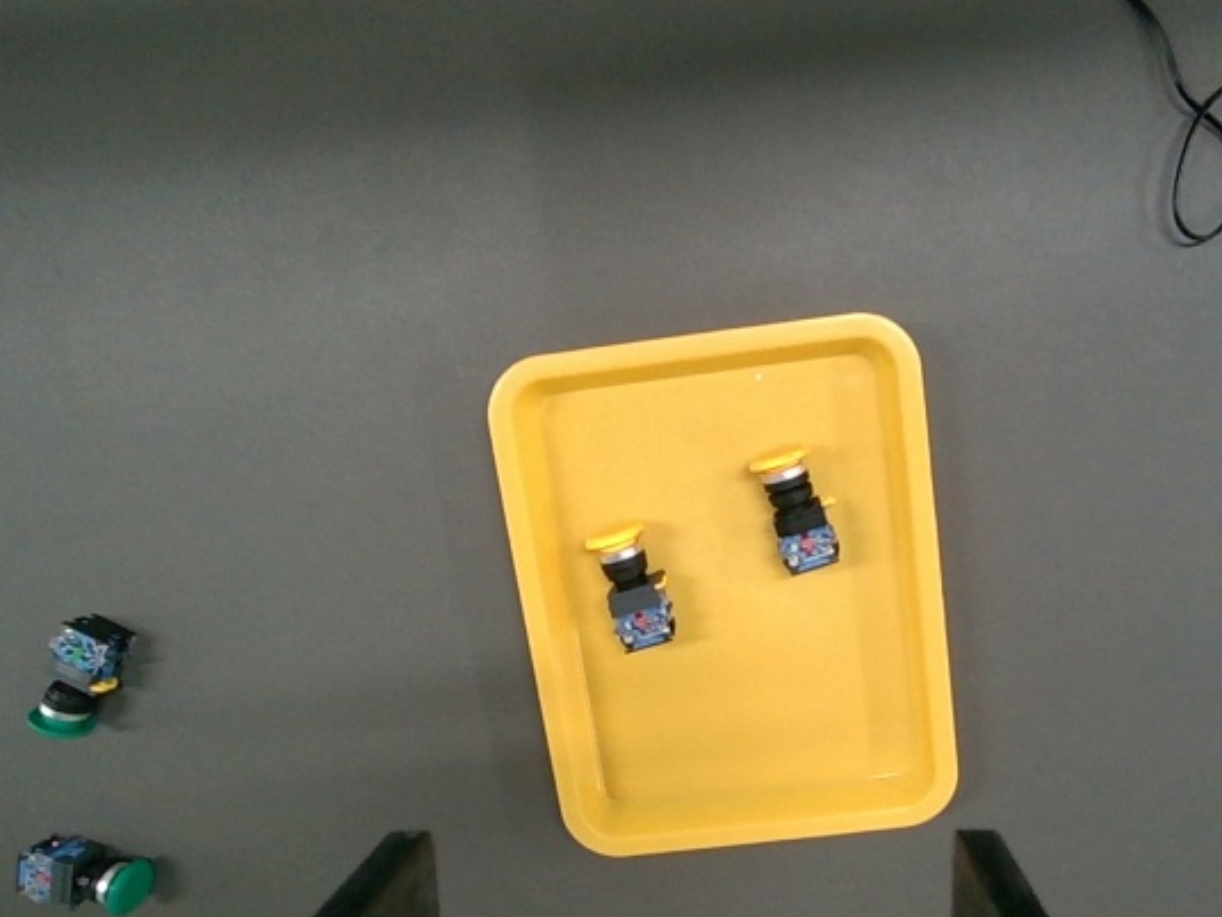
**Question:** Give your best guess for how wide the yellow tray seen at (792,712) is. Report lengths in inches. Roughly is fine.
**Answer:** ~10 inches

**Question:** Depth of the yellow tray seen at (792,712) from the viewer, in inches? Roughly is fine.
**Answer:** ~24 inches

